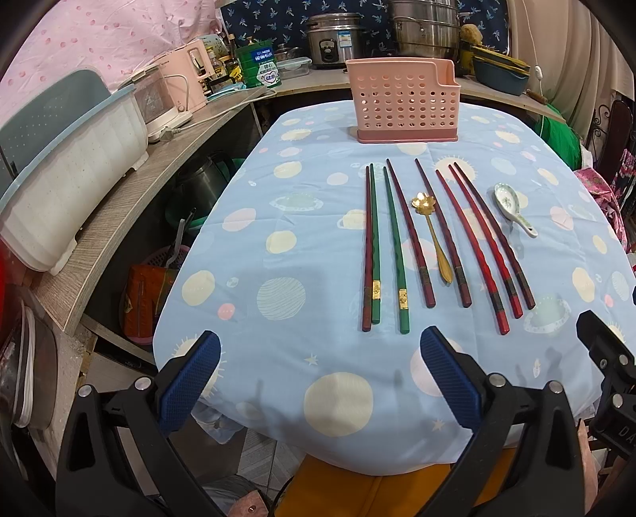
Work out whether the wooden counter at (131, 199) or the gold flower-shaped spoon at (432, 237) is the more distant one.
the wooden counter

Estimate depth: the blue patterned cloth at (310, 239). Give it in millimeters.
268 mm

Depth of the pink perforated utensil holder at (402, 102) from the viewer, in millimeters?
313 mm

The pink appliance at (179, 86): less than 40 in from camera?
yes

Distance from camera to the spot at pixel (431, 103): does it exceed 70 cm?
no

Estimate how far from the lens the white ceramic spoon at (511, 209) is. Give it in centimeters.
23.5 cm

